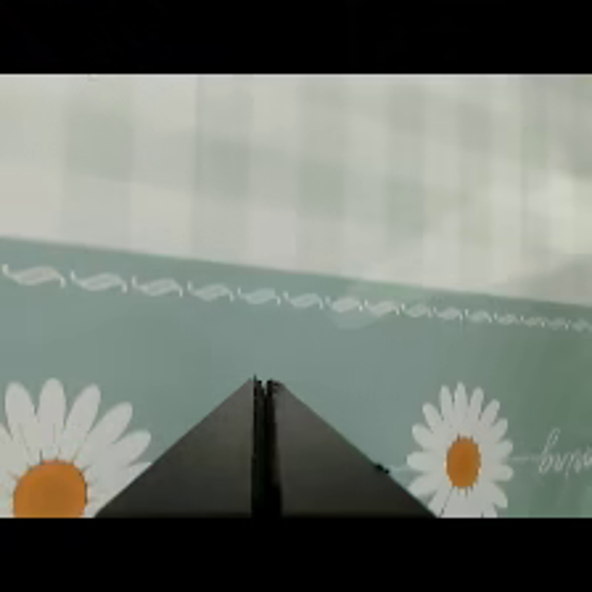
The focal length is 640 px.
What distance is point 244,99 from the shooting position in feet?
1.34

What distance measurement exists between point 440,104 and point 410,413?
9.69 inches

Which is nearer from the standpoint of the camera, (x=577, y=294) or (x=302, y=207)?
(x=302, y=207)

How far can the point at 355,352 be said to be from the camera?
0.45m

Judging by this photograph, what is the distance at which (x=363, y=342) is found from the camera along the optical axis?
0.45 metres

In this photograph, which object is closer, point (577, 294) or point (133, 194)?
point (133, 194)

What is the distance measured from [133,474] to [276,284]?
148mm

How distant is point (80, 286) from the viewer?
0.35 m

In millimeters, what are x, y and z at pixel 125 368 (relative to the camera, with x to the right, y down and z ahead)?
(-84, 35, 357)

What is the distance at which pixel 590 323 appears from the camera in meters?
0.60

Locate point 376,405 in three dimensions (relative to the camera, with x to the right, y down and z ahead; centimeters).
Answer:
(7.2, 7.1, 45.5)

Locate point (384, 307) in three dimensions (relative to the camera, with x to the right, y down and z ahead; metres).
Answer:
(0.079, 0.001, 0.465)

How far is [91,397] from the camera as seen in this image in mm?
345

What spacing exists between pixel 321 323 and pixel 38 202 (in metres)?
0.20

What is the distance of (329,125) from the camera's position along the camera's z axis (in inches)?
17.58

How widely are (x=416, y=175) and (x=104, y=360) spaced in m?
0.28

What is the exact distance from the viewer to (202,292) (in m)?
0.39

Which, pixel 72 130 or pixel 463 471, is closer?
pixel 72 130

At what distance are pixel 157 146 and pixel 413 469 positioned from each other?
0.29m

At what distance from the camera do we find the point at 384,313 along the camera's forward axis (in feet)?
1.52
